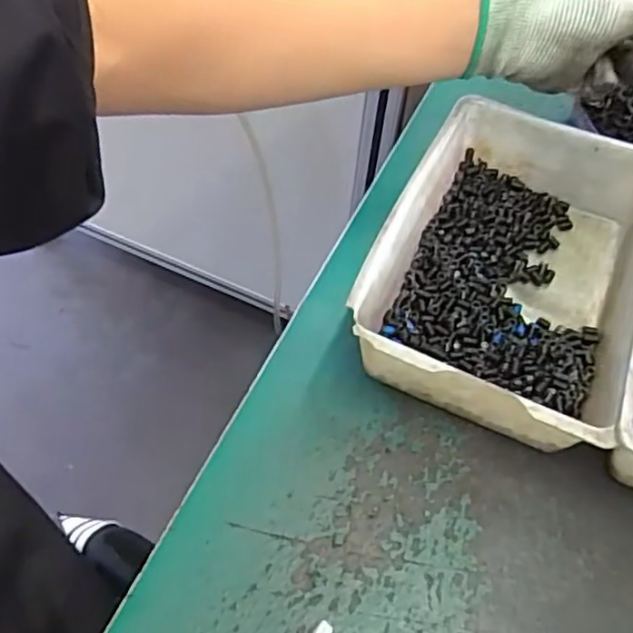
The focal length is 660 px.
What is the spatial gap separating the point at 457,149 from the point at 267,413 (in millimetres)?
206

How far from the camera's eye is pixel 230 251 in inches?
41.61

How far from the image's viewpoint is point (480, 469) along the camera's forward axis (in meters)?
0.332

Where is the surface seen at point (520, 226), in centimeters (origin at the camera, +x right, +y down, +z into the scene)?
(12.7, -5.6, 41.7)

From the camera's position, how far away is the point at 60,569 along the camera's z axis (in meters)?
0.356

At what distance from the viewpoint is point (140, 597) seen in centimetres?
29.2

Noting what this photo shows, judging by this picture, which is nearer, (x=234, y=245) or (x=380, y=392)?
(x=380, y=392)

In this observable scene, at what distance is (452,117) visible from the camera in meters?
0.412

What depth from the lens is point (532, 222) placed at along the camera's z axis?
1.377ft

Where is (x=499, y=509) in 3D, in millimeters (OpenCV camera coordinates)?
(89, 94, 320)

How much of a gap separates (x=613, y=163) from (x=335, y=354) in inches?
8.09

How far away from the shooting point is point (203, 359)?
3.951 feet

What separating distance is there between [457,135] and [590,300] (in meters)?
0.128

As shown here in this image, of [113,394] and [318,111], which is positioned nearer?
[318,111]

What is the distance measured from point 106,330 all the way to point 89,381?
111mm

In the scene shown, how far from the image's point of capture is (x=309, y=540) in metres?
0.309

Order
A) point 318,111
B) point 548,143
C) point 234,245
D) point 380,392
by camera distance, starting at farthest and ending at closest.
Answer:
point 234,245 → point 318,111 → point 548,143 → point 380,392

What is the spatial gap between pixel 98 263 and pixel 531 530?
1.194 m

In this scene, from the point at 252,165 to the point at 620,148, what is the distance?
59.4 centimetres

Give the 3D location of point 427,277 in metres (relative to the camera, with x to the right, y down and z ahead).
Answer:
(0.065, -0.023, 0.389)

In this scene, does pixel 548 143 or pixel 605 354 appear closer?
pixel 605 354

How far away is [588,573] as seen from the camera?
30.4 cm

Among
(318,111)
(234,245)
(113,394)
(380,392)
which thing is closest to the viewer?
(380,392)
